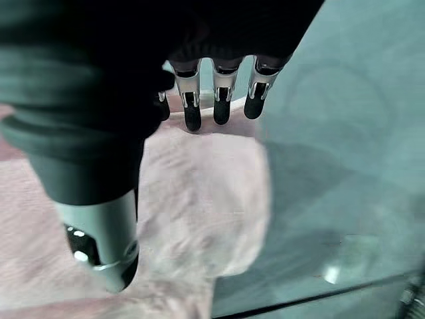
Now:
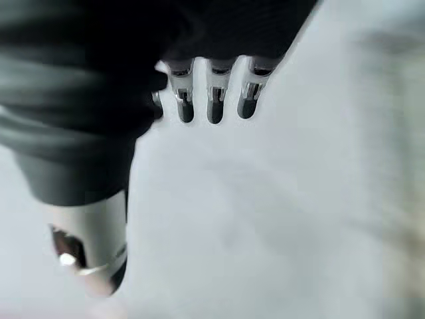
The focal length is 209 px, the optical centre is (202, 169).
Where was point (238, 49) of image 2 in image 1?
on the gripper
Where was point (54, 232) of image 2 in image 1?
on the gripper
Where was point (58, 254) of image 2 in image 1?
on the gripper
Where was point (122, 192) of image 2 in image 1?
on the gripper
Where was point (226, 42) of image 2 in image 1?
on the gripper
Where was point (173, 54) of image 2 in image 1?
on the gripper
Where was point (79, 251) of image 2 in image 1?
on the gripper
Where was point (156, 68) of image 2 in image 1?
on the gripper
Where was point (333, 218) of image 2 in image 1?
out of view
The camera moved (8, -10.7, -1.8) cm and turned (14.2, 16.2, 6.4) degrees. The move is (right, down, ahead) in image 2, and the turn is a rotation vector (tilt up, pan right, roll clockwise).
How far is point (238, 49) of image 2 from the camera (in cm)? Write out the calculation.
Match in image 1: it moves with the camera, so can't triangulate
Depth ≈ 7.7 cm
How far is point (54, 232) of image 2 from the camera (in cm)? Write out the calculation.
Match in image 1: it moves with the camera, so can't triangulate
Depth ≈ 6.8 cm
